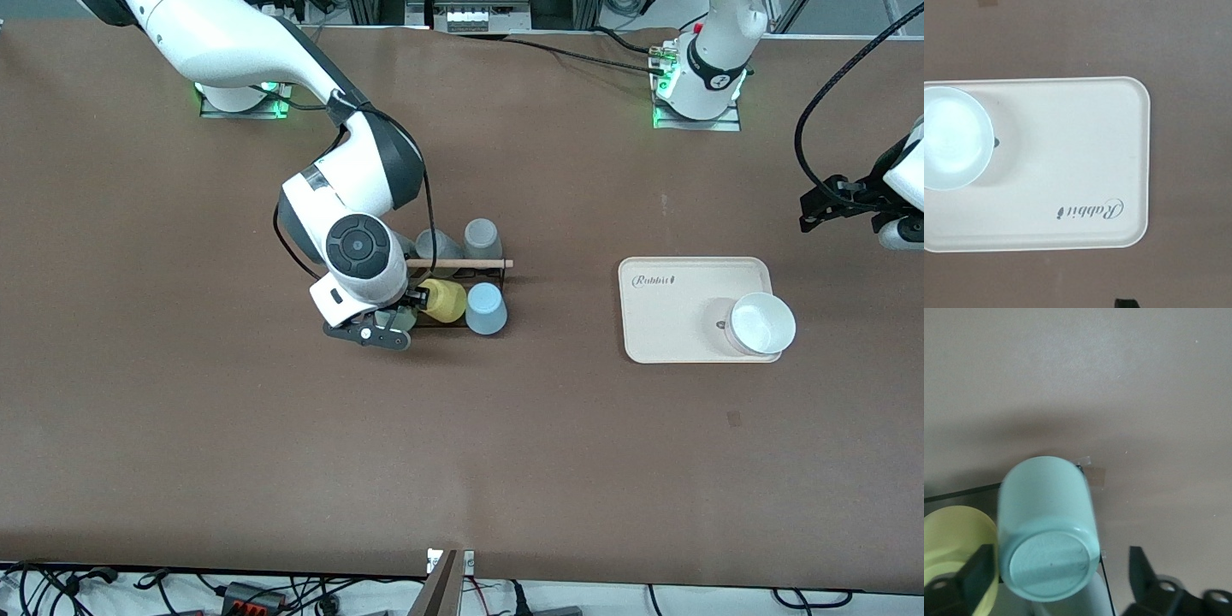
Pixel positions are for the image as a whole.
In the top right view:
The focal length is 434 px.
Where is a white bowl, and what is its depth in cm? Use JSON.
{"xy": [942, 137], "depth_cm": 53.2}
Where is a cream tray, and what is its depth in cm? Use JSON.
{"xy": [1085, 153], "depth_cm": 55.1}
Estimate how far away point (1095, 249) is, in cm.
57.0
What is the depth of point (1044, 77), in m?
0.54
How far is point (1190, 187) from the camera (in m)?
0.56
